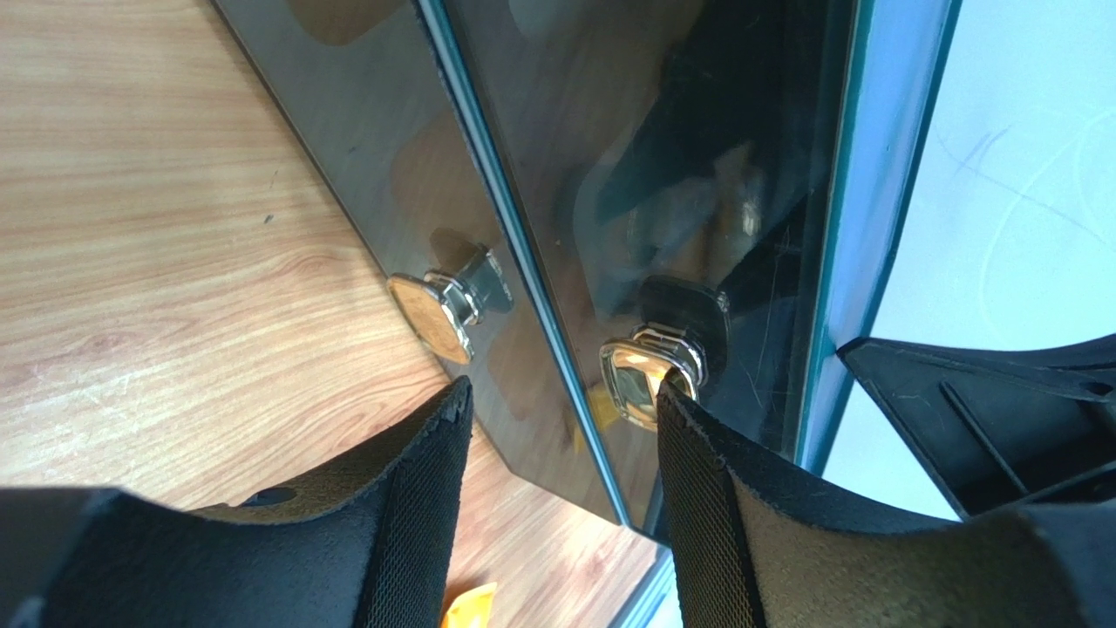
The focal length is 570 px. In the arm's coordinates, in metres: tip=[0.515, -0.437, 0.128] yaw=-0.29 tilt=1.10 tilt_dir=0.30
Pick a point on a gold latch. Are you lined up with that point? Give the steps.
Gold latch: pixel (639, 379)
Spot straight below the gripper: (313, 315)
Offset right in the image ≈ 0.023 m
Offset up in the image ≈ -0.003 m
Image right, in the arm's axes = (cos(yaw), sin(yaw)) = (cos(-0.29), sin(-0.29)) = (0.958, -0.286)
Image up, in the arm's axes = (-sin(yaw), cos(yaw)) = (0.286, 0.958)
Move = offset right × image right + offset up × image up = 0.023 × (0.958, -0.286) + (-0.003) × (0.286, 0.958) = (0.021, -0.009) m
Target = tip + move = (0.515, -0.437) + (0.021, -0.009) = (0.536, -0.446) m
Distance to move = √(0.021² + (-0.009)²) = 0.023 m
Lined up (within 0.02 m)? 0.023 ≥ 0.02, so no
